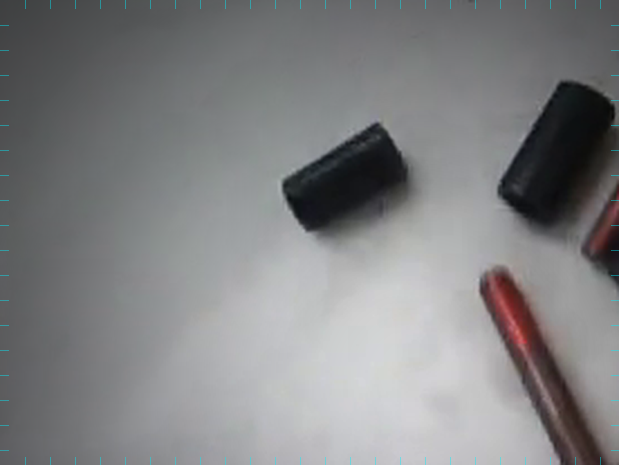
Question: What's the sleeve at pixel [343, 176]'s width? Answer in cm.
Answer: It measures about 1.9 cm.

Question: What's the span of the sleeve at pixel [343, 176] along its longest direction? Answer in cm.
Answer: It's about 3.5 cm long.

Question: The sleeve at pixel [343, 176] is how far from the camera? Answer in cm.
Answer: 31.6 cm, roughly.

